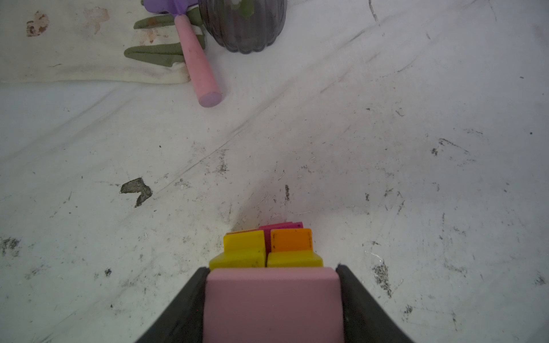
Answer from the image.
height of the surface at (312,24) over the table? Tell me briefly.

Its height is 0 millimetres.

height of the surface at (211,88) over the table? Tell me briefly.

It's 23 millimetres up.

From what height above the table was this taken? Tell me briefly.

It's 201 millimetres up.

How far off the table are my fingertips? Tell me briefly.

The tips are 97 millimetres up.

